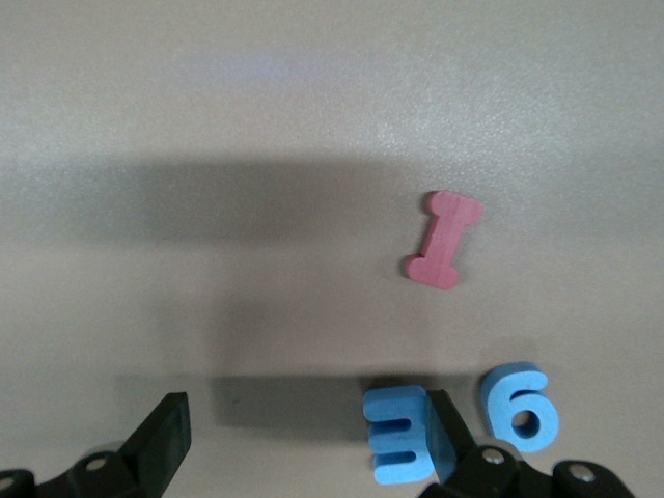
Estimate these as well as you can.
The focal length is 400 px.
The camera is separated from the surface at (362, 378) by 15 centimetres.
Measured from the camera, the surface at (367, 241) is 14 centimetres away.
The distance from the camera to the surface at (524, 254) is 14 centimetres.
The straight-line distance between the blue g-like letter at (519, 406) and the surface at (163, 39) is 18 centimetres.
